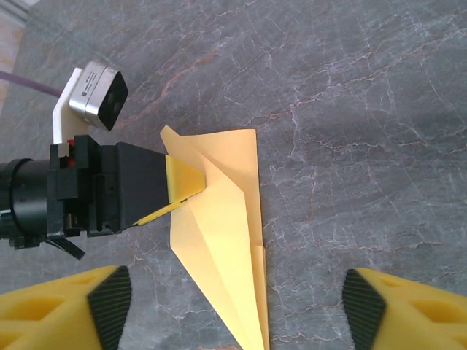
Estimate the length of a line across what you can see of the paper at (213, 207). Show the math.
True span ≈ 15.8 cm
Edges: (208, 134), (222, 318)
Span in pixels = √((222 − 208)² + (318 − 134)²) = 185 px
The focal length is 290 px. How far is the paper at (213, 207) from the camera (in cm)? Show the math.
Distance from the camera = focal length × true span ÷ span in pixels = 290 × 15.8 ÷ 185 = 24.8 cm
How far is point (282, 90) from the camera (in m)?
0.240
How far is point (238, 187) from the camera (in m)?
0.241
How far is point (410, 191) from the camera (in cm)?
17.7
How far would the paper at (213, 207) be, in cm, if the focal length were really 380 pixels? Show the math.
Distance from the camera = focal length × true span ÷ span in pixels = 380 × 15.8 ÷ 185 = 32.5 cm
